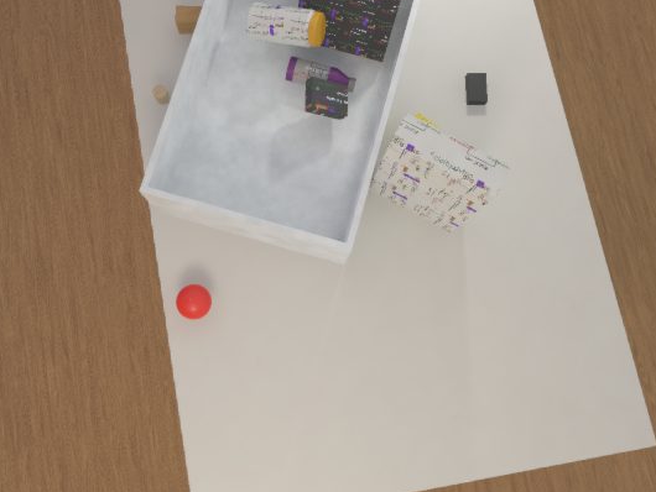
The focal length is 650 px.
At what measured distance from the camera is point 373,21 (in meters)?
1.31

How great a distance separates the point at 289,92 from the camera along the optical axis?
1.39 metres

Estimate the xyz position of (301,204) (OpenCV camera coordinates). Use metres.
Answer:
(-0.056, -0.086, 1.345)

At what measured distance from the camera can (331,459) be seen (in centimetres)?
126.5

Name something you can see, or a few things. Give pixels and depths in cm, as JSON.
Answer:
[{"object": "box", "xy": [475, 89], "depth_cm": 139.0}]

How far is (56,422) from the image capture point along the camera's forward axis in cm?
194.3

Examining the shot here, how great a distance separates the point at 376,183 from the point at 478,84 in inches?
12.77

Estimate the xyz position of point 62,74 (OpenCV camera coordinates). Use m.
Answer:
(-0.899, -0.580, 2.133)

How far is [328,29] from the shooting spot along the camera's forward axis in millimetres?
1341

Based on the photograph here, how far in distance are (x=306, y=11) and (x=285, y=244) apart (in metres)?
0.47

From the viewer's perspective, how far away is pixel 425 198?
123.8cm

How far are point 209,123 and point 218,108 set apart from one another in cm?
3.8

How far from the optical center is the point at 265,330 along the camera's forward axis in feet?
4.26

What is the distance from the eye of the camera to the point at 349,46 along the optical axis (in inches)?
53.57
